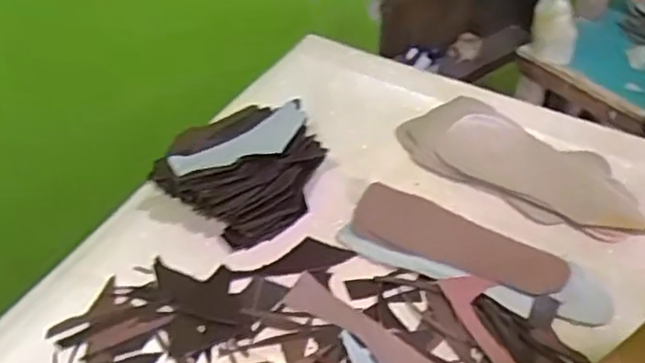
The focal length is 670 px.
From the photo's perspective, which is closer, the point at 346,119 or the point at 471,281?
the point at 471,281

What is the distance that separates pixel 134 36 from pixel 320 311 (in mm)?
561

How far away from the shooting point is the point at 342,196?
821 millimetres

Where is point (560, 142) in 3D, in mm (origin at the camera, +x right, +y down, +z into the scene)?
(309, -50, 845)

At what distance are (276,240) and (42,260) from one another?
672mm

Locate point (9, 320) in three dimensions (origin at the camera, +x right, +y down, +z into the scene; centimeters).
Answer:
(-32.6, 14.5, 72.8)

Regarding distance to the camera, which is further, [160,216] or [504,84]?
[504,84]

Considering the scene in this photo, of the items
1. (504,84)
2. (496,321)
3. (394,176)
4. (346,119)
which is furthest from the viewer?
(504,84)

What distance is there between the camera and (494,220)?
77.2 cm

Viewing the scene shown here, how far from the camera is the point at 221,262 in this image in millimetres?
744

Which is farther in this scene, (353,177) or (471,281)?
(353,177)

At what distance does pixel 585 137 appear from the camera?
0.851m

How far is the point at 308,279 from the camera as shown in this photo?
718 mm

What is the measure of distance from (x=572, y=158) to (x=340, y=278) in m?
0.340

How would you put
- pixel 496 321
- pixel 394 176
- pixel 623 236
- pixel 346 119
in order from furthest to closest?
pixel 346 119 > pixel 394 176 > pixel 623 236 > pixel 496 321

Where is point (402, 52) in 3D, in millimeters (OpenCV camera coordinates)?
(195, -311, 1589)

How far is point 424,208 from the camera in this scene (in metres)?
0.793

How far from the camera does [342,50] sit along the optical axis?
3.262 ft

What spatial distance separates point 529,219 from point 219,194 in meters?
0.358

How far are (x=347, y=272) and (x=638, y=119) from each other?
651 millimetres

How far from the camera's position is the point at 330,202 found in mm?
814

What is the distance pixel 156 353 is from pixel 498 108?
51.7 cm

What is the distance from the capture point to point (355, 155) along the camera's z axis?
0.870 m
